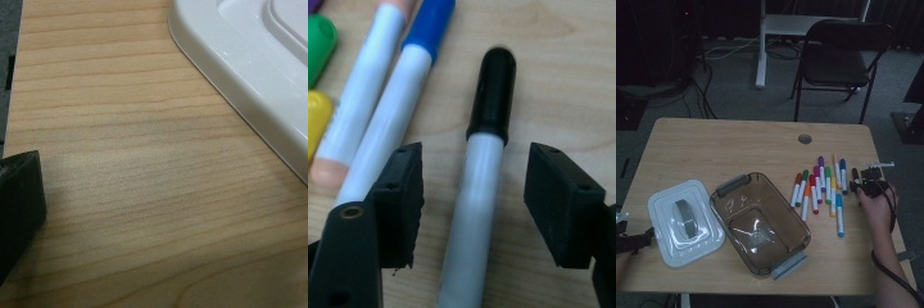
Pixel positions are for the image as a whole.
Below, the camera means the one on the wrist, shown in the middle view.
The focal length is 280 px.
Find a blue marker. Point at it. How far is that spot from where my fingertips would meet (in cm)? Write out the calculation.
Where the fingertips would meet: at (469, 170), depth: about 11.2 cm
Blue marker: at (397, 109), depth: about 11.5 cm
Forward = object depth - fingertip depth = 11.5 - 11.2 = 0.3 cm
Right of the fingertips: about -2.9 cm
Down from the fingertips: about -2.5 cm
Straight-line distance = sqrt(forward^2 + right^2 + down^2) = sqrt(0.3^2 + (-2.9)^2 + (-2.5)^2) = 3.8 cm
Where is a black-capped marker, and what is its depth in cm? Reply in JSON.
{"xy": [478, 193], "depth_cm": 10.1}
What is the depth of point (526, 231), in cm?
10.9
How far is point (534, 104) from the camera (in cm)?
12.9
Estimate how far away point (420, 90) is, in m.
0.124
